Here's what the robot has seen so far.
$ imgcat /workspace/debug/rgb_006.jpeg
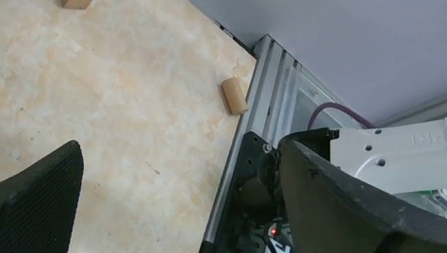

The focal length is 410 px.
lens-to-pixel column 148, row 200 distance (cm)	45.1
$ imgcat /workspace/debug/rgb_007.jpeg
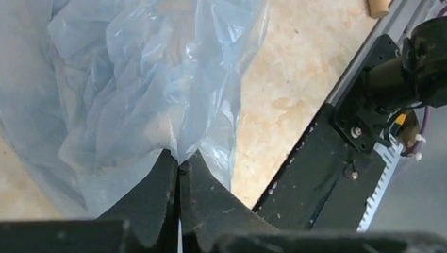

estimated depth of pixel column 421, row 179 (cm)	58.1
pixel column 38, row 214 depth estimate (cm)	31.0
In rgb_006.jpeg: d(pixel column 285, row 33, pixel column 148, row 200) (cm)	40.8
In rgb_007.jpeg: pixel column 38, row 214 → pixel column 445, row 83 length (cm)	42.1
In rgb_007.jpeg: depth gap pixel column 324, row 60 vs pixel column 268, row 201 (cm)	10.4
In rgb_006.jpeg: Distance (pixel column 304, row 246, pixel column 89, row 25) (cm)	43.4
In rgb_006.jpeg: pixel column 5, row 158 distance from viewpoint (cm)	36.4
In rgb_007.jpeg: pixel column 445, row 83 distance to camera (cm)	45.4
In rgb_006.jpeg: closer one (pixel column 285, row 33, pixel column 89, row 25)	pixel column 89, row 25
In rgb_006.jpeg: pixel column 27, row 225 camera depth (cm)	9.3
